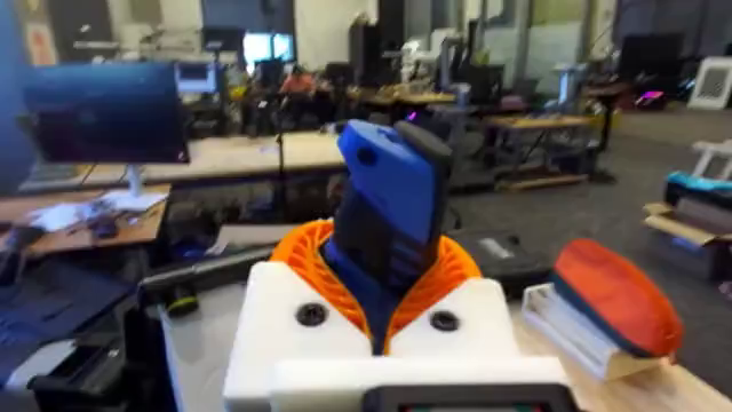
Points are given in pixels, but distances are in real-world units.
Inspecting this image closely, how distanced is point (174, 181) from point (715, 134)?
5683mm

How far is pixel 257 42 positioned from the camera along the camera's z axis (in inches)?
186.60

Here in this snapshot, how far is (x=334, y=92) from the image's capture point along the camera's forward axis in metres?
4.639

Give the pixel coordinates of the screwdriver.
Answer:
(388,218)

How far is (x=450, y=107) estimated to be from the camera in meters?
4.104

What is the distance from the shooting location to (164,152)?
1.625 meters

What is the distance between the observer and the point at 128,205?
1635mm

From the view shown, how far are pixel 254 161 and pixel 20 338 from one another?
1644 millimetres

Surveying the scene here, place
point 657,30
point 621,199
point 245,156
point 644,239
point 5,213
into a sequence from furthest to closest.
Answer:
point 657,30
point 621,199
point 644,239
point 245,156
point 5,213

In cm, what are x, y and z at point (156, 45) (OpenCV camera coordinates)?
(-228.9, -165.7, 445.6)

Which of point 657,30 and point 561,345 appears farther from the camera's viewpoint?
point 657,30

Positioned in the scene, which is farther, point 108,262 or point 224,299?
point 108,262

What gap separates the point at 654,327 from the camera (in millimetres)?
561

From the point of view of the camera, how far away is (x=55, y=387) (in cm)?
32.2

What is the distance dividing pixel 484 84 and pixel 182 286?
14.655 ft

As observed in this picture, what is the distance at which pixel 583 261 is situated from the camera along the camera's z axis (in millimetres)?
689

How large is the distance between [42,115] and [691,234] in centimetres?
370.5

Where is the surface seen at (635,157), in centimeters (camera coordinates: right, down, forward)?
(355.8, -58.1, 562.3)
